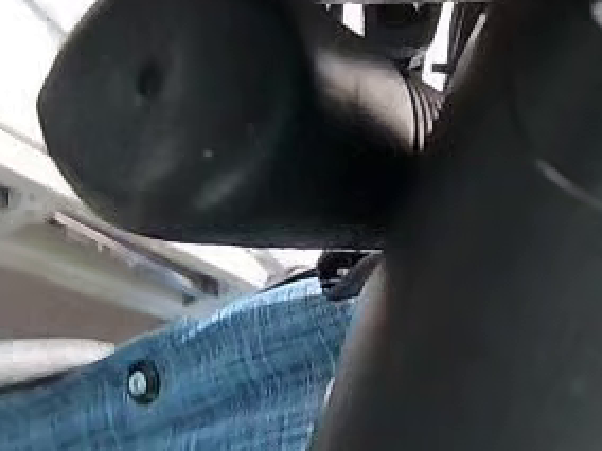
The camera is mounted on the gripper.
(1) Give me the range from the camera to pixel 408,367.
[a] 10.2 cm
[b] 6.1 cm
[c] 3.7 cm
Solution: [b] 6.1 cm
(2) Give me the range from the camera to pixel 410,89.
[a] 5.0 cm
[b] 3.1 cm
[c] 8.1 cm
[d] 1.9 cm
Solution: [c] 8.1 cm
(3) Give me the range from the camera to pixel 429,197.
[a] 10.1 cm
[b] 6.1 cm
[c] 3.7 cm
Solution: [b] 6.1 cm
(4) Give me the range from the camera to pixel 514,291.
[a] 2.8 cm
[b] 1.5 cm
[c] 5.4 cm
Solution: [c] 5.4 cm
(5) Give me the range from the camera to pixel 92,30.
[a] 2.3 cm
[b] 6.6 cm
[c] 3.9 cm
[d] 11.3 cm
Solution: [b] 6.6 cm
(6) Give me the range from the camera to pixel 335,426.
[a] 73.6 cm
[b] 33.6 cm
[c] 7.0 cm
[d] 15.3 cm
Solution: [c] 7.0 cm
